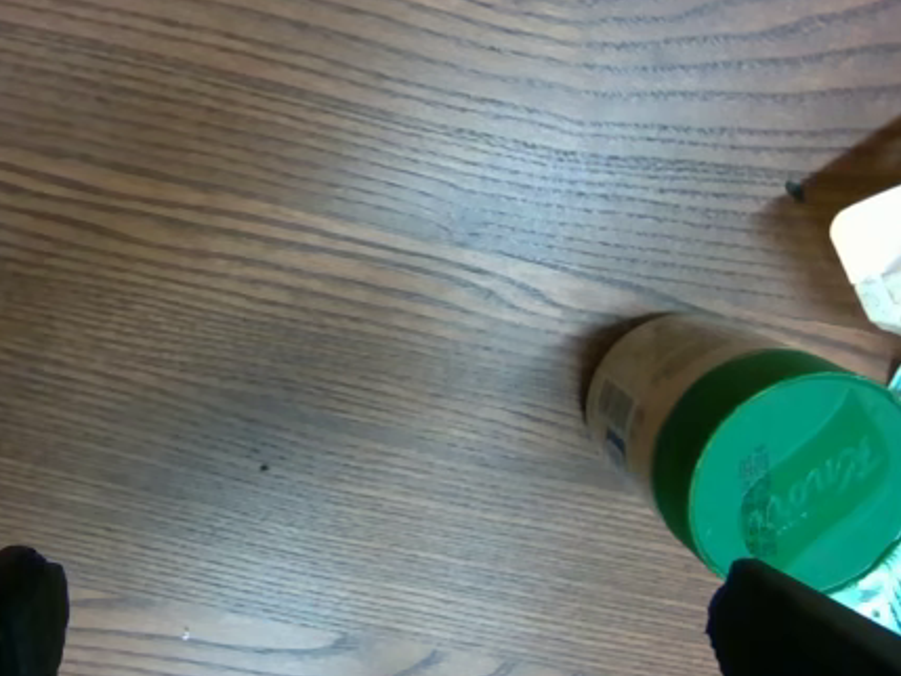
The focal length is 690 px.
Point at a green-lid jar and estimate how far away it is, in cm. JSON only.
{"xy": [769, 444], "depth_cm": 17.6}
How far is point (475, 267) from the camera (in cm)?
24.6
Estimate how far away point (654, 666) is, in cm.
28.6
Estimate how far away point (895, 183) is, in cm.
24.6
